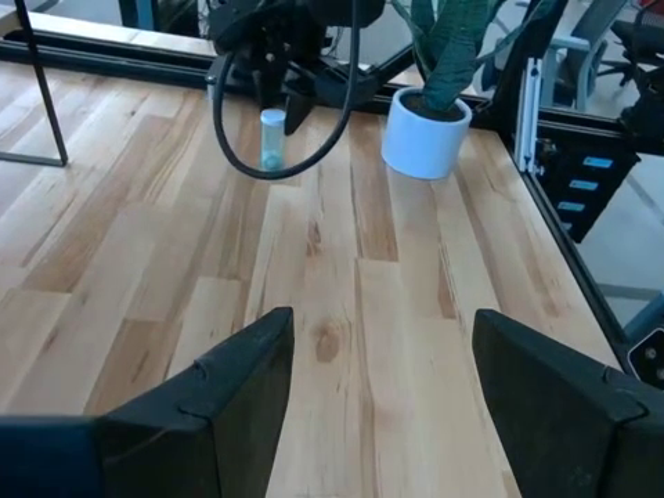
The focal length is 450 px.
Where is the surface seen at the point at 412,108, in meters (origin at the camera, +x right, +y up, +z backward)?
(0.097, 0.168, -0.533)

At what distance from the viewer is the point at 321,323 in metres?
0.364

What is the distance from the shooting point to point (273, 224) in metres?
0.443

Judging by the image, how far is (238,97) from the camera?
628mm

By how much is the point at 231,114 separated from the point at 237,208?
0.651 ft

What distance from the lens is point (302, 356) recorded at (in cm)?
33.8

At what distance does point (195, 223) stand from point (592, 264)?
192.9 cm

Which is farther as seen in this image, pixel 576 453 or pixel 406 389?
pixel 406 389

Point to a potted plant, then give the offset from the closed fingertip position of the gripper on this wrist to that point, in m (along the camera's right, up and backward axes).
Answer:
(429,118), offset (0.099, 0.172, -0.408)

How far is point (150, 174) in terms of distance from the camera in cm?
47.4

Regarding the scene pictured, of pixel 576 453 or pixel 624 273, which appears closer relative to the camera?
pixel 576 453

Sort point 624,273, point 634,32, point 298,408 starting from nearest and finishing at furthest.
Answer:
point 298,408, point 624,273, point 634,32

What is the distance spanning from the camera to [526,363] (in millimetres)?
79

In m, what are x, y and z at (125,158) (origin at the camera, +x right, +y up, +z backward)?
(-0.221, 0.097, -0.488)

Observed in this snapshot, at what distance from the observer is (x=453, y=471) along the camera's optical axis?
0.951 ft

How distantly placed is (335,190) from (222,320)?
0.689 ft

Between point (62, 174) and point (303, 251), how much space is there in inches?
10.01

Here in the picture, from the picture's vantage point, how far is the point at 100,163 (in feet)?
1.561
